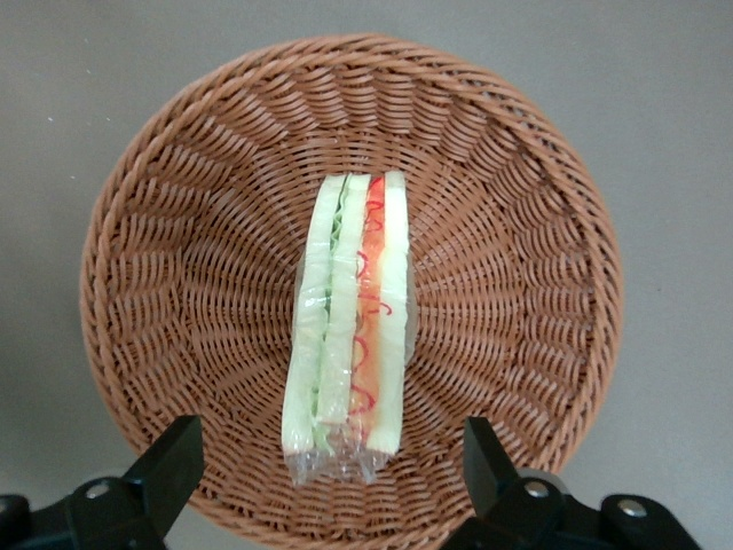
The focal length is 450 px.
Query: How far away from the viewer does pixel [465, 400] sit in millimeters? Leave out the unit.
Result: 290
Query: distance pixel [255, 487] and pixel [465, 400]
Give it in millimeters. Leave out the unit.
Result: 145
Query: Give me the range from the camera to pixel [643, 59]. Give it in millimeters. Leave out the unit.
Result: 267
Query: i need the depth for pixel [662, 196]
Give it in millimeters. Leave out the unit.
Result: 281
